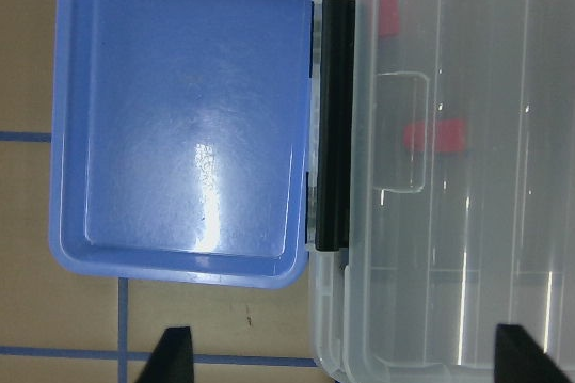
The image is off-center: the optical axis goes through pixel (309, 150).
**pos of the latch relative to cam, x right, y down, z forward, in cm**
[1.6, -2.2, 34.0]

